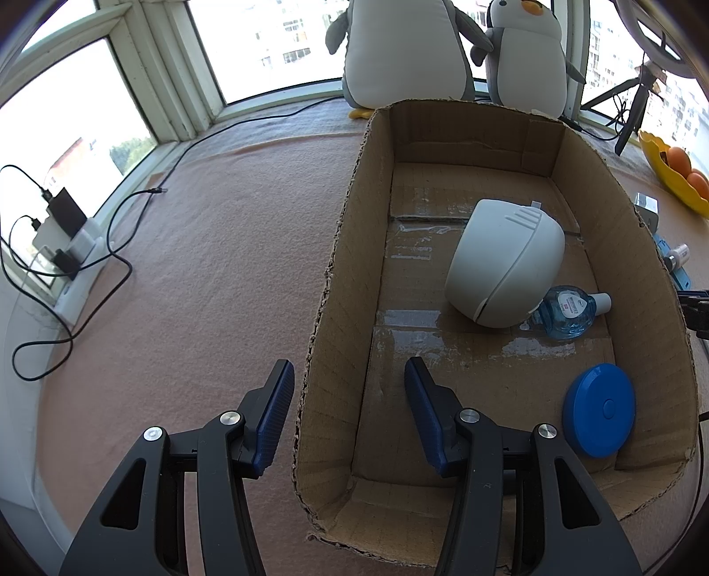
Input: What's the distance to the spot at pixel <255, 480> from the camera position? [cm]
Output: around 11.3 cm
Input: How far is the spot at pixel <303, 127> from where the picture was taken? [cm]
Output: around 32.5 cm
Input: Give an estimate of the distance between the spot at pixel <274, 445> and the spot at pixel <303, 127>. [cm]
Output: around 37.6 cm
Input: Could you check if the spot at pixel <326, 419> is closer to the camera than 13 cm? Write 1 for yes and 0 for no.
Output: 1
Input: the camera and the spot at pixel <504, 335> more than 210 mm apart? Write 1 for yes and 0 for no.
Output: 0
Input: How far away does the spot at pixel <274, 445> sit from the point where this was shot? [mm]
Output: around 83 mm
